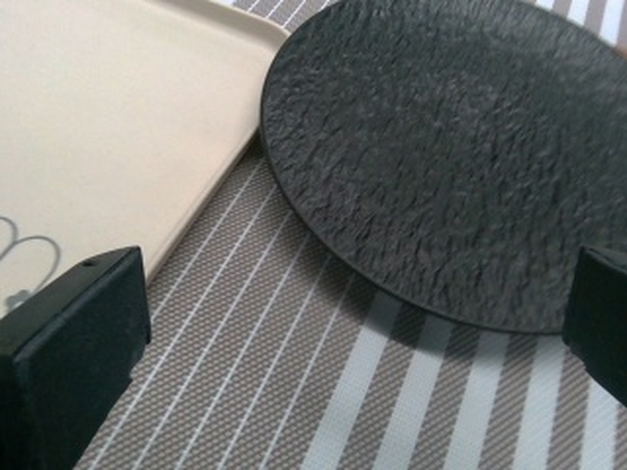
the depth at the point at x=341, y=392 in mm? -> I'd estimate 160 millimetres.
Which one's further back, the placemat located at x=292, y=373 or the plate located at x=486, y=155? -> The plate is further away.
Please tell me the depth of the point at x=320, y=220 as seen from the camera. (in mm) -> Depth: 170 millimetres.
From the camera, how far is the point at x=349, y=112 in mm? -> 211 millimetres from the camera.
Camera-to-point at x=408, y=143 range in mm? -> Roughly 208 millimetres.
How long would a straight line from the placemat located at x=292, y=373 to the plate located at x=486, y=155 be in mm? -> Straight line: 140 millimetres.
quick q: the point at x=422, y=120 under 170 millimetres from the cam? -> no
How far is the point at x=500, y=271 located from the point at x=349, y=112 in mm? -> Straight line: 103 millimetres.
